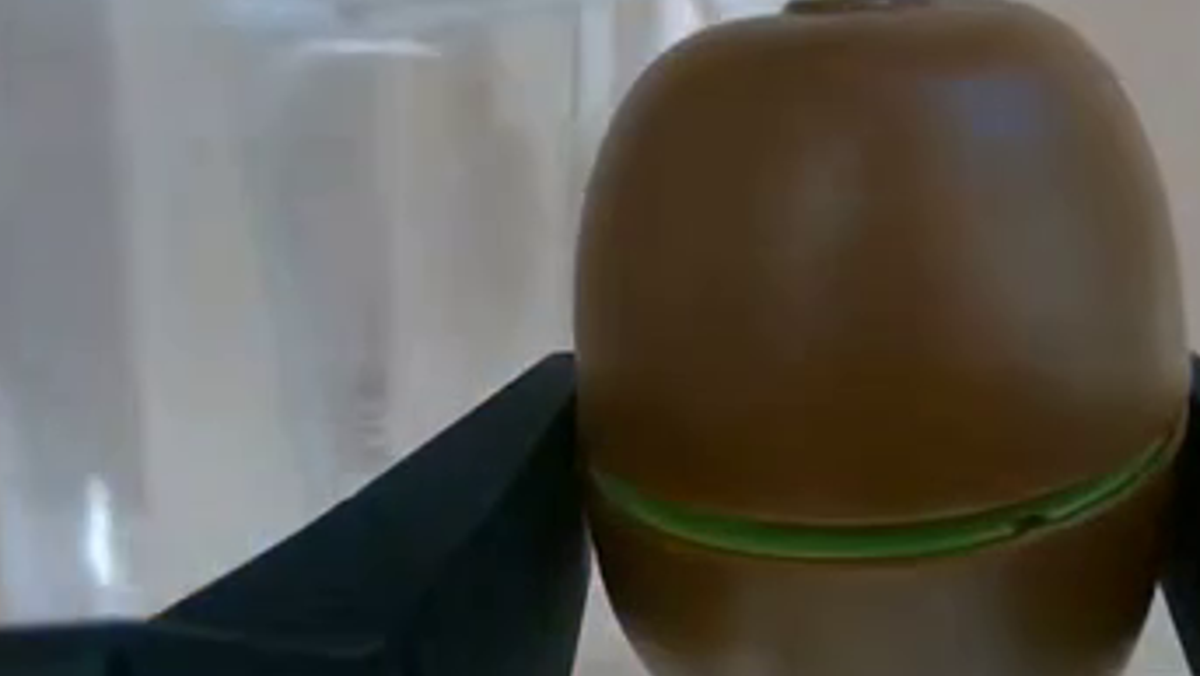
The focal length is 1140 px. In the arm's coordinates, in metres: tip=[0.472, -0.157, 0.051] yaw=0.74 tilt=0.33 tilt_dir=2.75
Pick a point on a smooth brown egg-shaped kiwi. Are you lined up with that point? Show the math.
Smooth brown egg-shaped kiwi: pixel (879, 390)
Spot straight below the gripper: (879, 401)
Gap right in the image ≈ 0.001 m
Gap up in the image ≈ 0.007 m
Image right, in the arm's axes = (cos(yaw), sin(yaw)) = (cos(0.74), sin(0.74)) = (0.738, 0.674)
Image up, in the arm's axes = (-sin(yaw), cos(yaw)) = (-0.674, 0.738)
Move = gap right × image right + gap up × image up = 0.001 × (0.738, 0.674) + 0.007 × (-0.674, 0.738) = (-0.004, 0.006) m
Goal = tip + move = (0.472, -0.157) + (-0.004, 0.006) = (0.468, -0.151) m
Distance to move = √((-0.004)² + 0.006²) = 0.007 m
Lined up (within 0.02 m)? 0.007 < 0.02, so yes
